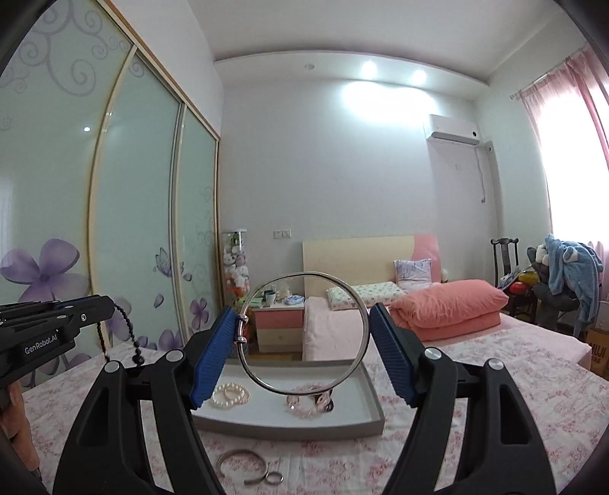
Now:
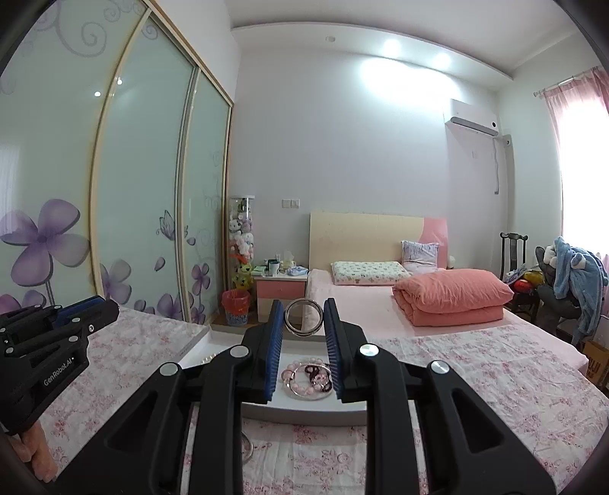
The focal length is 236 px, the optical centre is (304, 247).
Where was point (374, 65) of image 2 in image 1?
[354, 88]
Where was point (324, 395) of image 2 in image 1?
[326, 414]
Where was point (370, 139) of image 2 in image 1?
[355, 164]
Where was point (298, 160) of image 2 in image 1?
[286, 190]
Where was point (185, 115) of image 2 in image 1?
[174, 152]
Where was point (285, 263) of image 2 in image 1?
[281, 293]
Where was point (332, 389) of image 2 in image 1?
[335, 408]
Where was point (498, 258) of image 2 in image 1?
[491, 265]
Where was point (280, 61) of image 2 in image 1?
[262, 92]
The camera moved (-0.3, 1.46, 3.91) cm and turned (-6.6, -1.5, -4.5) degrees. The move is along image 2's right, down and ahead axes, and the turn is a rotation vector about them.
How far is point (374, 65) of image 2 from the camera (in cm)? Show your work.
Same point in image 1: (354, 88)
Lens distortion: too large to triangulate
Depth by eye ≈ 207.7 cm
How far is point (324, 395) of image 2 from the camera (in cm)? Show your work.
Same point in image 1: (326, 414)
Lens distortion: too large to triangulate
Depth by eye ≈ 30.1 cm
